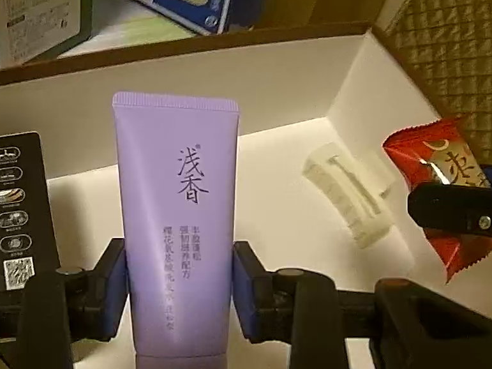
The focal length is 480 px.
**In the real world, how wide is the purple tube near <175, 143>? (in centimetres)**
around 3.3 cm

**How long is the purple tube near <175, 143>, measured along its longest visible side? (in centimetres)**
around 8.2 cm

